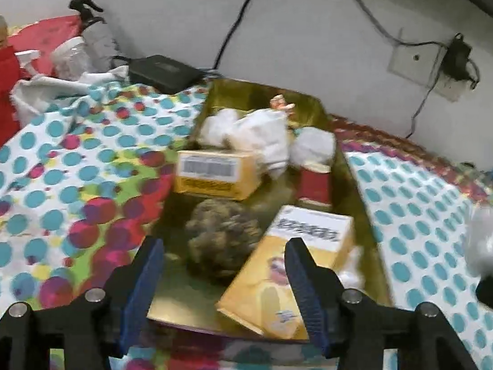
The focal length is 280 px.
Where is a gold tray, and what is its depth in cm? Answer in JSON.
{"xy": [184, 302], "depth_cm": 17.6}
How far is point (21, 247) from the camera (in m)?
0.180
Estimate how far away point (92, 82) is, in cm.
39.7
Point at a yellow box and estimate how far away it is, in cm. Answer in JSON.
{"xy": [229, 174], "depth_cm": 18.6}
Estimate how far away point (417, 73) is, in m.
0.388
